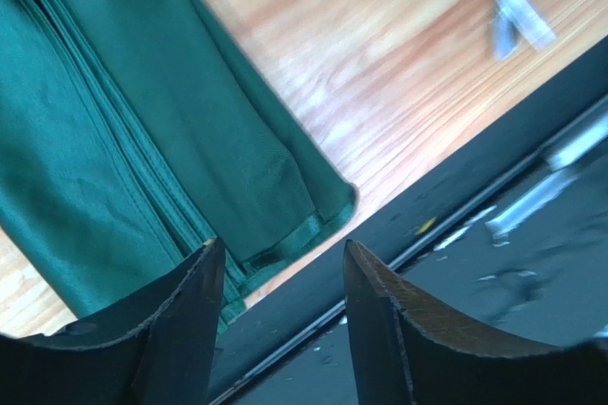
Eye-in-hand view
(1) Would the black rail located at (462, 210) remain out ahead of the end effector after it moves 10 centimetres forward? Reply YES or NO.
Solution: NO
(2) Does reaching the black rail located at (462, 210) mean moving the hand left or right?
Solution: right
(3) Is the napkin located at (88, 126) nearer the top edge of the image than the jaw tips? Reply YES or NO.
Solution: YES
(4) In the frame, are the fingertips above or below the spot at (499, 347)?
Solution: above
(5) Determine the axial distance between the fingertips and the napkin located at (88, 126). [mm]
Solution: 91 millimetres
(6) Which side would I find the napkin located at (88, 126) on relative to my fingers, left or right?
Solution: left
